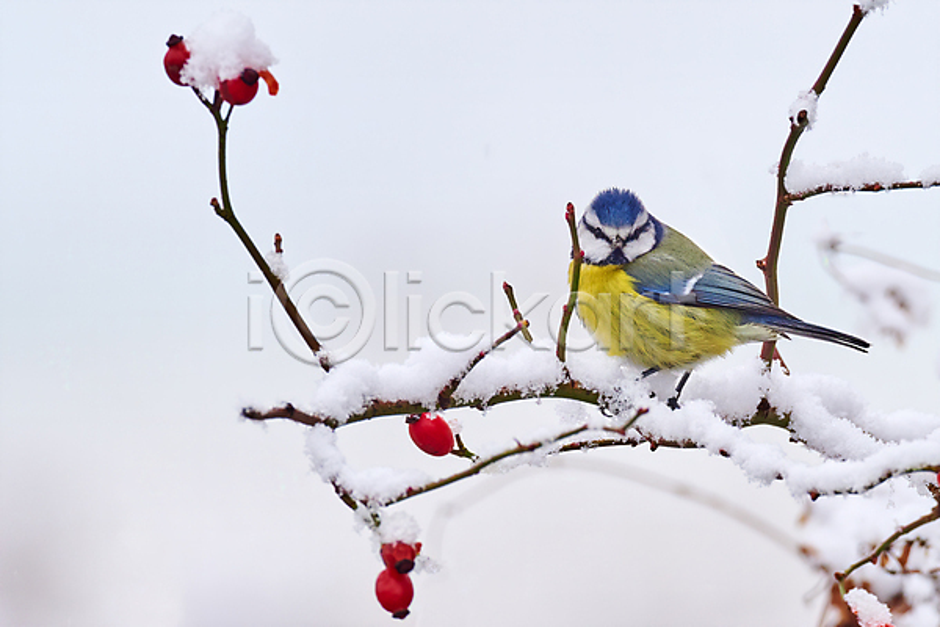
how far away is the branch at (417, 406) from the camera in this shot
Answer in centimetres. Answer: 35.7 centimeters
